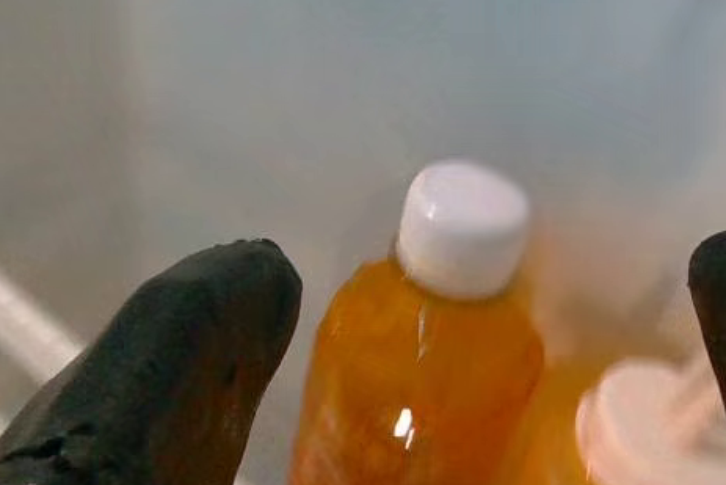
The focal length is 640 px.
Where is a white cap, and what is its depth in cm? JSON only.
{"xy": [466, 217], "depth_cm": 14.0}
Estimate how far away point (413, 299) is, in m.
0.150
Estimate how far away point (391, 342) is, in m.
0.155
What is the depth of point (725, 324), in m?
0.091
